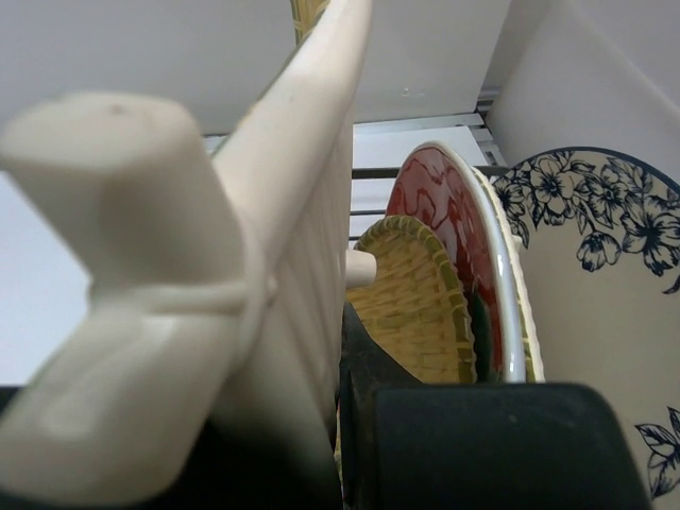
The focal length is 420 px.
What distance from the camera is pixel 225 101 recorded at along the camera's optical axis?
466 mm

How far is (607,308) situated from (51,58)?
494 mm

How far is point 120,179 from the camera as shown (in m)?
0.036

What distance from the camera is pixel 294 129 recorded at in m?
0.064

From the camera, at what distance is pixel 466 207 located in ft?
0.515

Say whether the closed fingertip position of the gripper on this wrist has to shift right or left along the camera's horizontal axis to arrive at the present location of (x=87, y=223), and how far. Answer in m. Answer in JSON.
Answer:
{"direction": "left", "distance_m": 0.018}

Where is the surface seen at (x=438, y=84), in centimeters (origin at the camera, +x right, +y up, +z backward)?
(11.7, 21.1, -50.9)

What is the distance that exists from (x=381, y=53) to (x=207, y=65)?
0.612 feet

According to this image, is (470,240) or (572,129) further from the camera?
(572,129)

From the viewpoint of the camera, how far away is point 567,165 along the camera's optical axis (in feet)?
0.735

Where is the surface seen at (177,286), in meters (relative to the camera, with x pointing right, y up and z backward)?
(-0.017, -0.003, -0.043)

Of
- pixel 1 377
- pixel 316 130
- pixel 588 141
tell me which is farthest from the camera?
pixel 588 141

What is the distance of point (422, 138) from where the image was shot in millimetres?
490

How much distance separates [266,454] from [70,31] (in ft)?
1.519

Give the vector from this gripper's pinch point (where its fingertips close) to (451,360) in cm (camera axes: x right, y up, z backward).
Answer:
(5.2, -2.5, -3.2)

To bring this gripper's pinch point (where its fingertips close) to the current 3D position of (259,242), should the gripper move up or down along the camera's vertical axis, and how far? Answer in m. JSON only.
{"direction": "up", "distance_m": 0.021}

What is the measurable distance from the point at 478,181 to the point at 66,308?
0.348 m

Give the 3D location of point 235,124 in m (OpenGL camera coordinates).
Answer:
(-0.119, 0.149, -0.467)

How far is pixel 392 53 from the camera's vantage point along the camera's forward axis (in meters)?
0.463

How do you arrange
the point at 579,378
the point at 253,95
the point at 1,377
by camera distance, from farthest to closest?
the point at 253,95 → the point at 1,377 → the point at 579,378

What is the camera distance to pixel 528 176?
0.831ft

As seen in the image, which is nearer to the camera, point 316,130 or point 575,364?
point 316,130

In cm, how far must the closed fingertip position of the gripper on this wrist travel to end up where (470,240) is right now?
6.1

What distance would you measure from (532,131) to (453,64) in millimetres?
121

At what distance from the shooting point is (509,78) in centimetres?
51.1

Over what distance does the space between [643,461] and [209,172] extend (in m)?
0.227
